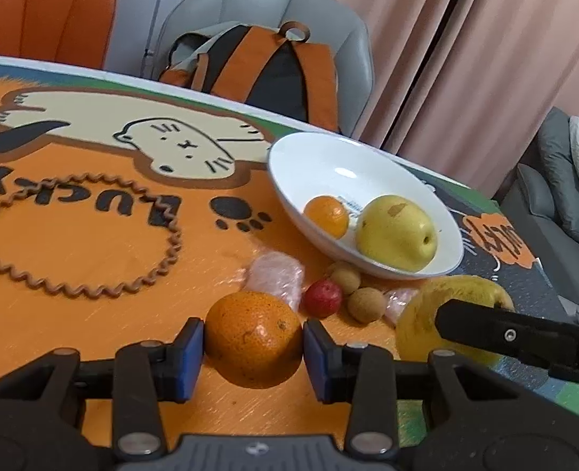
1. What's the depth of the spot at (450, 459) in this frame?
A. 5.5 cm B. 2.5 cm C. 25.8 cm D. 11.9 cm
A
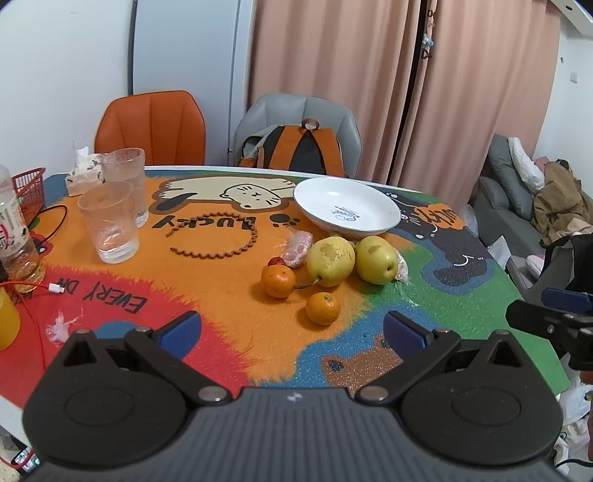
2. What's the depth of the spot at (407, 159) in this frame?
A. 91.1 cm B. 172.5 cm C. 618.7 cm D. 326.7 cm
B
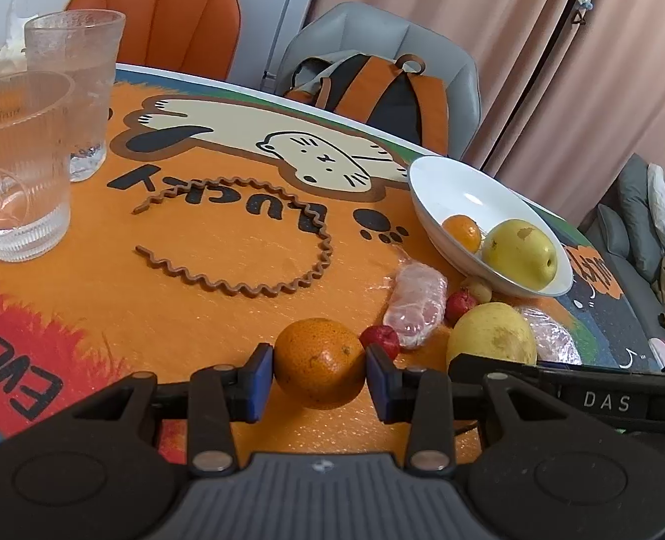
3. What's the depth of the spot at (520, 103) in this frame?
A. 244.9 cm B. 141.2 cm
B
